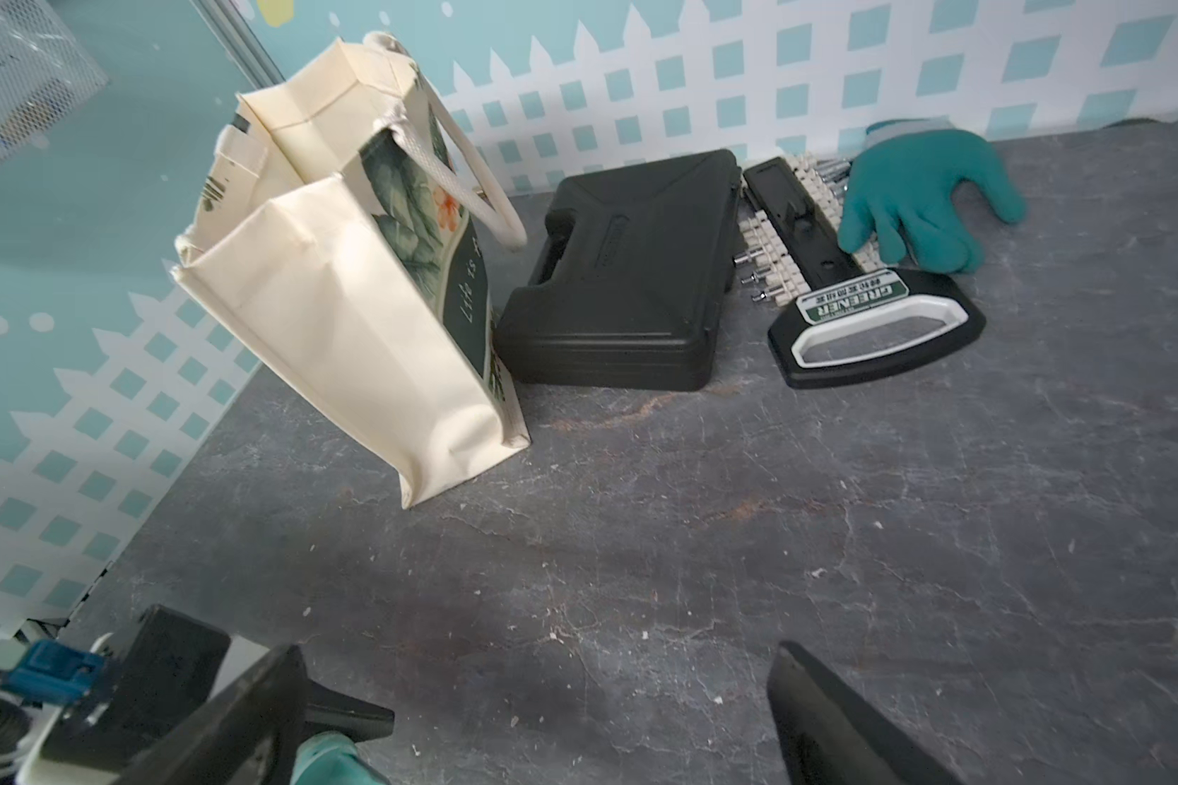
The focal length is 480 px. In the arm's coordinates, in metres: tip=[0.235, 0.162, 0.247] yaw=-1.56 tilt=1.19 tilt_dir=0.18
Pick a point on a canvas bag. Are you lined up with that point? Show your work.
Canvas bag: at (331, 260)
Going straight down, the gripper lands at: (697, 779)
Offset right in the image ~ -0.150 m
Offset up in the image ~ 0.238 m
Image right, in the arm's axes = (cos(yaw), sin(yaw)) = (cos(-1.56), sin(-1.56)) = (0.011, -1.000)
Image up, in the arm's axes = (-sin(yaw), cos(yaw)) = (1.000, 0.011)
Move = offset right * image right + offset up * image up = -0.150 * (0.011, -1.000) + 0.238 * (1.000, 0.011) = (0.236, 0.153) m
Goal = tip + move = (0.235, 0.162) + (0.236, 0.153) = (0.471, 0.315) m
Distance to move = sqrt(0.236**2 + 0.153**2) = 0.281 m
Lined up (within 0.02 m)? 0.281 >= 0.02, so no
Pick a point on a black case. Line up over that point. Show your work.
Black case: at (614, 316)
Going straight down, the gripper lands at: (697, 779)
Offset right in the image ~ -0.001 m
Offset up in the image ~ 0.284 m
Image right, in the arm's axes = (cos(yaw), sin(yaw)) = (cos(-1.56), sin(-1.56)) = (0.011, -1.000)
Image up, in the arm's axes = (-sin(yaw), cos(yaw)) = (1.000, 0.011)
Move = offset right * image right + offset up * image up = -0.001 * (0.011, -1.000) + 0.284 * (1.000, 0.011) = (0.284, 0.004) m
Goal = tip + move = (0.235, 0.162) + (0.284, 0.004) = (0.519, 0.166) m
Distance to move = sqrt(0.284**2 + 0.004**2) = 0.284 m
Lined up before the move (within 0.02 m)? 0.284 >= 0.02, so no
